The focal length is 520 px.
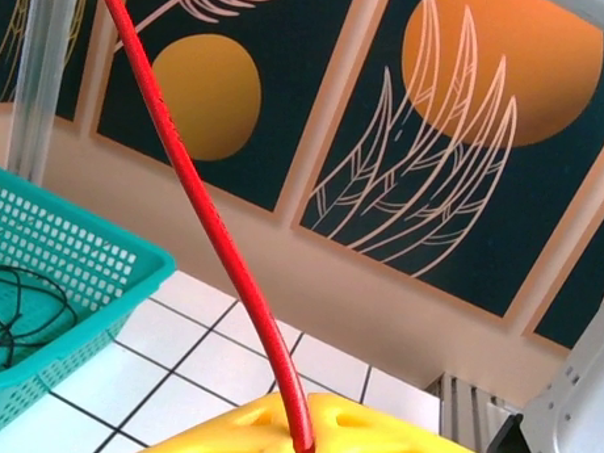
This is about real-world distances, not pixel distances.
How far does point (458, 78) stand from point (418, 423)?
0.423 metres

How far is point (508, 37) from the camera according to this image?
2.042ft

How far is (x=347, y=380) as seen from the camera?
0.647m

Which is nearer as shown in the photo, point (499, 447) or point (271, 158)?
point (499, 447)

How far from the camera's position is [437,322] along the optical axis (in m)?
0.736

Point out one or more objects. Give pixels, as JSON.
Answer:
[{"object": "red cable", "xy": [202, 210]}]

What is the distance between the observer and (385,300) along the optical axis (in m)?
0.748

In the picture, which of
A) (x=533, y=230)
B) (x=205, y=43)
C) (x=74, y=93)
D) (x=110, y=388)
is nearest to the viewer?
(x=110, y=388)

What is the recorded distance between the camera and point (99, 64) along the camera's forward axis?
76.8cm

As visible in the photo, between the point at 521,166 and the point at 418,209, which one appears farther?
the point at 418,209

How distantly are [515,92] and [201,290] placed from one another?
47.4 centimetres

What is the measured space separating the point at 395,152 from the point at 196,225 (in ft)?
1.039

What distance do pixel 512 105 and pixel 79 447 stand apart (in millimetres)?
595

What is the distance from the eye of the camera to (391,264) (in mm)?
733

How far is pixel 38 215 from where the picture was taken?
0.563 meters

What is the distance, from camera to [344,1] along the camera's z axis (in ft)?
2.164

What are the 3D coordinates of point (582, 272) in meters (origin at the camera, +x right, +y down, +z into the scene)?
(0.360, 0.059, 0.672)

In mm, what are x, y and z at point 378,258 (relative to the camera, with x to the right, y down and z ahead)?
(108, 45, 736)
